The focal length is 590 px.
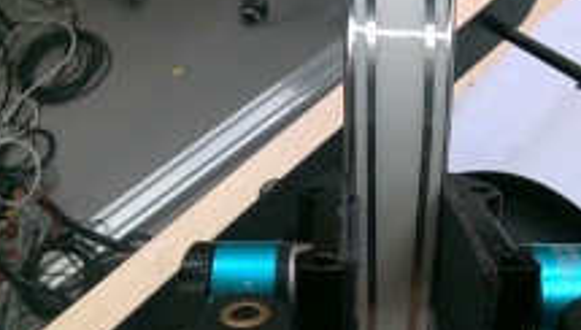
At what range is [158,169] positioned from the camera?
1229 millimetres

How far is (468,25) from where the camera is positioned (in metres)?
0.201

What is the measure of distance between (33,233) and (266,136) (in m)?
0.495

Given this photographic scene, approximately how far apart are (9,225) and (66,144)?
208mm

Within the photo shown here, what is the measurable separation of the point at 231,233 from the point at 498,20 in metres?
0.123

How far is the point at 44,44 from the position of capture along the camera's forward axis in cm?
147.7

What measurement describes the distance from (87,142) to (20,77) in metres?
0.283

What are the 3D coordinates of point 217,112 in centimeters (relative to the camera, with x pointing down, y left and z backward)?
(-11.1, 15.3, -127.9)

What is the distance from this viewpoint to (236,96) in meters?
1.293

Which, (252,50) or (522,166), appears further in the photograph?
(252,50)

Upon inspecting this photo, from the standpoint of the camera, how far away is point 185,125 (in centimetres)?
127.6

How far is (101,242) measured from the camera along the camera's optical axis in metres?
1.141

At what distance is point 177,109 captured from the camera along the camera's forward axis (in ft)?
4.277

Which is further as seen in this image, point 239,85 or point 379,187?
point 239,85

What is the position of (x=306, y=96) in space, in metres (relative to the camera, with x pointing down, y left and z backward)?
(-0.145, -0.037, -1.256)

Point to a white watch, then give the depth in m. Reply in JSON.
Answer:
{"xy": [398, 142], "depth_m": 0.089}

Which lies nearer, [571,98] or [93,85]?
[571,98]

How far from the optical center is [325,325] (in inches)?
3.15
